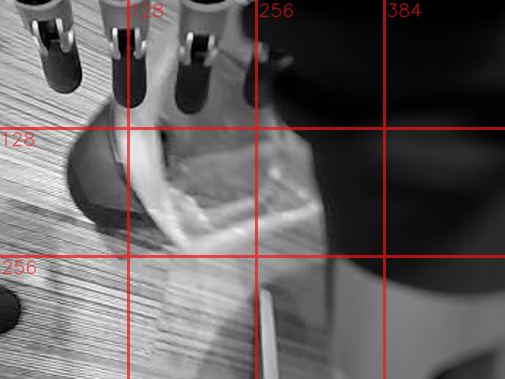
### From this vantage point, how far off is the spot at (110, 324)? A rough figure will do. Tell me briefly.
I'd say 64 cm.

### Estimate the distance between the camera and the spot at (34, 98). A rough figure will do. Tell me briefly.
Its depth is about 62 cm.

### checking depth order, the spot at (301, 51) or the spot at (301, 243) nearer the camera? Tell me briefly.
Looks like the spot at (301, 51).

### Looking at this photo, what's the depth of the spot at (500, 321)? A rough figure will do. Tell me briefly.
Roughly 7 cm.

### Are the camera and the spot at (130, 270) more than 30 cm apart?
Yes

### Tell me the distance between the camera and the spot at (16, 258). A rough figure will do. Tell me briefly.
59 cm from the camera.

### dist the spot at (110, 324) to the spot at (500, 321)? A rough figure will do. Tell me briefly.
64 cm

